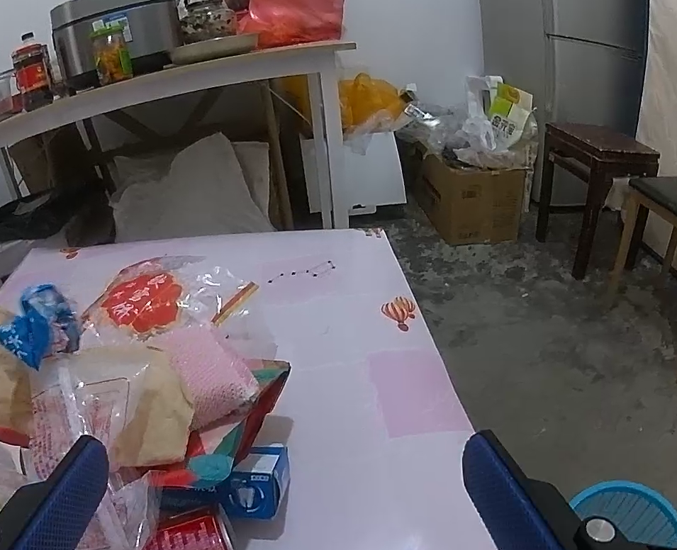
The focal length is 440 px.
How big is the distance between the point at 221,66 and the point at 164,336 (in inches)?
22.83

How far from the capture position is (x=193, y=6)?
0.80 m

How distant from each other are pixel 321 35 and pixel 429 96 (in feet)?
4.22

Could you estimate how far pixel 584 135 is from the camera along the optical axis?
1207 millimetres

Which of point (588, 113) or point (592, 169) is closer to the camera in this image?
point (592, 169)

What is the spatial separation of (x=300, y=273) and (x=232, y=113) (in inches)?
53.43

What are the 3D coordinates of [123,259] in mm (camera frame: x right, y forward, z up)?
(-318, 598, 29)

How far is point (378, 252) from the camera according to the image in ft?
1.82

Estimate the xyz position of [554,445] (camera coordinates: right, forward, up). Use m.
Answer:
(0.473, 0.800, -0.344)

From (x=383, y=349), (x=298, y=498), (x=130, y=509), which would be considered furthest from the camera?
(x=383, y=349)

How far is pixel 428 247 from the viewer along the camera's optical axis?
5.000ft

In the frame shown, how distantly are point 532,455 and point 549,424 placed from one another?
99 mm

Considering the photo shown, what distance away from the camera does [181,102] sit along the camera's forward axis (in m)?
1.59

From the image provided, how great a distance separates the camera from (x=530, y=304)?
121.4cm

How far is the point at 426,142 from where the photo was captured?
160.7 cm

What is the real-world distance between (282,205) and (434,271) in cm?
58.2

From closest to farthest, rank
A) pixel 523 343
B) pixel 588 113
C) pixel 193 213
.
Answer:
pixel 523 343, pixel 193 213, pixel 588 113

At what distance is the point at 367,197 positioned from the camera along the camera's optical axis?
1667 mm

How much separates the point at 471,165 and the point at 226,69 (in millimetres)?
965

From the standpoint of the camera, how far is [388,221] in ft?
5.60

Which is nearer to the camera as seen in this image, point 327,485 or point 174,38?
point 327,485

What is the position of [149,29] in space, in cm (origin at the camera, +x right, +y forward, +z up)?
(-34.5, 69.6, 49.1)
